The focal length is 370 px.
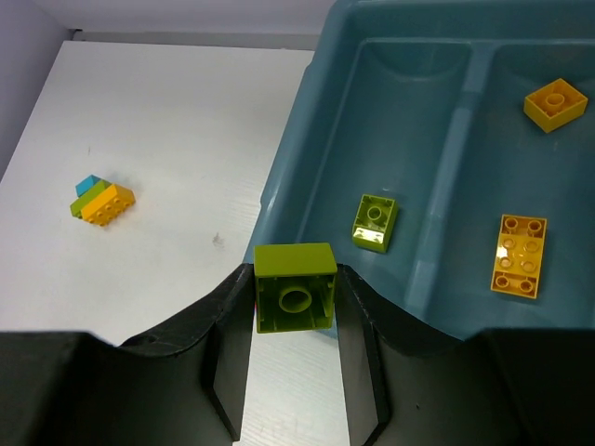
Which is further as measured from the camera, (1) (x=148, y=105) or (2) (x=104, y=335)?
(1) (x=148, y=105)

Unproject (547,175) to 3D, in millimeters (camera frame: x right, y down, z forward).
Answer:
(215, -39, 307)

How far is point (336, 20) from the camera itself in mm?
332

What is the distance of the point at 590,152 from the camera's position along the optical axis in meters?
0.30

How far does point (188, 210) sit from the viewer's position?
458mm

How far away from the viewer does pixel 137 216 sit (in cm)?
48.8

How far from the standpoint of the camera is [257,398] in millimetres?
362

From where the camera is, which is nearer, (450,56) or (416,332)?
(416,332)

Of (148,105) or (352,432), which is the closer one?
(352,432)

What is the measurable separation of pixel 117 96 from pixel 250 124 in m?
0.26

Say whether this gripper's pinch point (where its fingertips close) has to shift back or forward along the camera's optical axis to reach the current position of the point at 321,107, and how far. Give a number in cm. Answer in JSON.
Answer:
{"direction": "forward", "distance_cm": 17.7}

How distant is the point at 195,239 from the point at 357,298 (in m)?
0.36

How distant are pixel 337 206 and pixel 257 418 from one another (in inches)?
8.76

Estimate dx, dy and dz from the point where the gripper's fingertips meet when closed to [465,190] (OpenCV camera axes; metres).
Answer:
(0.142, -0.046, 0.153)

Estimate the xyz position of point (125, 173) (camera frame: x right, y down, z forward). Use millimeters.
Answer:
(-239, -69, 518)

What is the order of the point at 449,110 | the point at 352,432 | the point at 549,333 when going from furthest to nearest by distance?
the point at 449,110, the point at 352,432, the point at 549,333

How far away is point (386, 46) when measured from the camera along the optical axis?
13.90 inches

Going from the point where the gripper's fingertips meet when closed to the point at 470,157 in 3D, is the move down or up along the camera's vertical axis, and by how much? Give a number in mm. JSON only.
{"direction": "up", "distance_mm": 73}

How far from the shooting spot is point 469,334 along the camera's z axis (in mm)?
298

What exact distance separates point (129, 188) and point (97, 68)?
10.17 inches

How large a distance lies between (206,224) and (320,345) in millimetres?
195

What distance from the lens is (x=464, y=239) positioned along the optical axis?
316 millimetres

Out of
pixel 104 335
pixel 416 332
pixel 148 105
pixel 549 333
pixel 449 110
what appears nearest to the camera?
pixel 549 333

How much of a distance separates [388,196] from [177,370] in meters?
0.32

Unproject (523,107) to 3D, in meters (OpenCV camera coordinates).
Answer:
(0.207, -0.103, 0.327)

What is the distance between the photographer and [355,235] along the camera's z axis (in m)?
0.34

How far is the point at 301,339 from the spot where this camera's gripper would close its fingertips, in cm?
23.3
